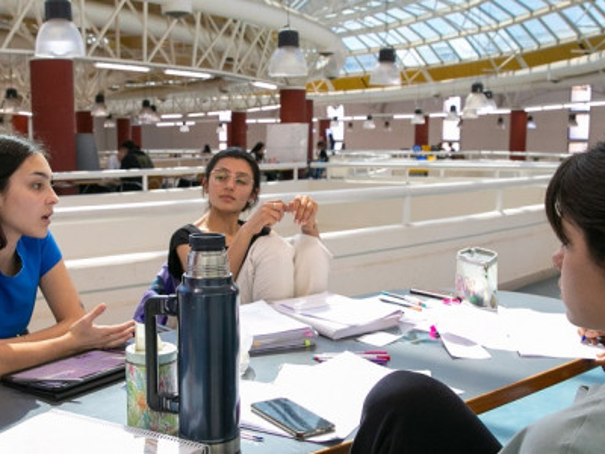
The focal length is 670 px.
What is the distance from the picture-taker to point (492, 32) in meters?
21.3

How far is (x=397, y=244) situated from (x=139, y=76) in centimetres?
1935

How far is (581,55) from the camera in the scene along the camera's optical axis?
19770mm

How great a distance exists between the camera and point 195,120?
4148 cm

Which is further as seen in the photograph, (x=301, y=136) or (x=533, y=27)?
(x=533, y=27)

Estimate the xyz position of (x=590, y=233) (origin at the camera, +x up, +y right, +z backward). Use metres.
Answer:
(-0.01, 0.47, -1.10)

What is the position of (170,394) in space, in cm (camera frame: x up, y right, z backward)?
(-34, -27, -137)

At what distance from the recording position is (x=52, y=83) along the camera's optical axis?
33.2 feet

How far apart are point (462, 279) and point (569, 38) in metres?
19.6

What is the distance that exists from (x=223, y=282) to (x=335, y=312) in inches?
45.9

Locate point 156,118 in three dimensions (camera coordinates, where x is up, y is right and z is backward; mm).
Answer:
(2973, -4015, -18412)

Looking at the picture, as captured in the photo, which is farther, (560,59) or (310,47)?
(560,59)

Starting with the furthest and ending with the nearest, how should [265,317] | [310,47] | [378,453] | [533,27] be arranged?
[533,27] → [310,47] → [265,317] → [378,453]

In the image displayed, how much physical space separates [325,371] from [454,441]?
0.53 m

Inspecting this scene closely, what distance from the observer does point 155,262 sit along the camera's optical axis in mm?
3844

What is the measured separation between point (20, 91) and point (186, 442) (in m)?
22.8

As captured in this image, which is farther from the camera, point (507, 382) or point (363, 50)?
point (363, 50)

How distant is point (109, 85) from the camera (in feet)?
73.5

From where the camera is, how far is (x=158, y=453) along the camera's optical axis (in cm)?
129

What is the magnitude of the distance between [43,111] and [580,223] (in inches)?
400

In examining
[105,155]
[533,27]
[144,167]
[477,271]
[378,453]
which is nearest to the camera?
[378,453]

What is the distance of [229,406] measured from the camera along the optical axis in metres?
1.33

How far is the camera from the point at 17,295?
2.19 metres
